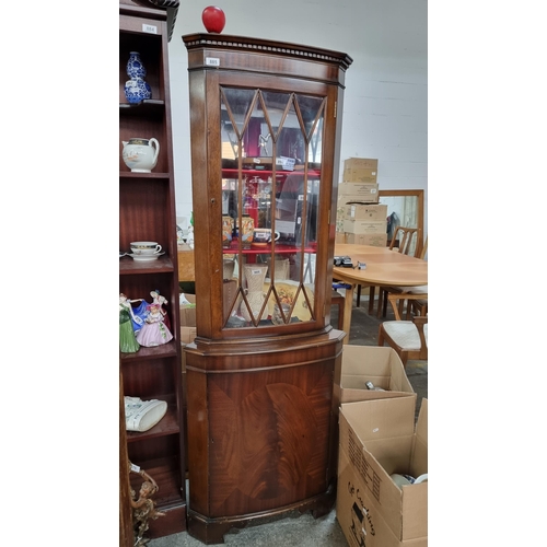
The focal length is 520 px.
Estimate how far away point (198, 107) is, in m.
1.857
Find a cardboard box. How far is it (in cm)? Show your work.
Position in the image: (372, 372)
Edges: (335, 372), (407, 376)
Span in pixels = √((407 - 335)² + (376 - 372)²) = 72 px
Real span ≈ 36.1 cm
Depth = focal length · real span / span in pixels = 520 · 36.1 / 72 = 260.7 cm
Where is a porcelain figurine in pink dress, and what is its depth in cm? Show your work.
Position in the image: (153, 328)
Edges: (151, 347), (156, 304)
Span in pixels = √((156 - 151)² + (347 - 304)²) = 43 px
Real span ≈ 17.7 cm
Depth = focal length · real span / span in pixels = 520 · 17.7 / 43 = 214.0 cm
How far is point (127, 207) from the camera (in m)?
2.172
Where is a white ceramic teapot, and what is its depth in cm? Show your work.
Position in the image: (140, 154)
Edges: (121, 153), (156, 154)
Span in pixels = √((156 - 121)² + (154 - 153)²) = 35 px
Real span ≈ 13.5 cm
Depth = focal length · real span / span in pixels = 520 · 13.5 / 35 = 200.6 cm
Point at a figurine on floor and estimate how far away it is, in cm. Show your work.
Position in the image: (143, 507)
Edges: (140, 546), (146, 472)
Span in pixels = √((146 - 140)² + (546 - 472)²) = 74 px
Real span ≈ 27.0 cm
Depth = focal length · real span / span in pixels = 520 · 27.0 / 74 = 189.7 cm
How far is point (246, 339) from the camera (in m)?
2.041
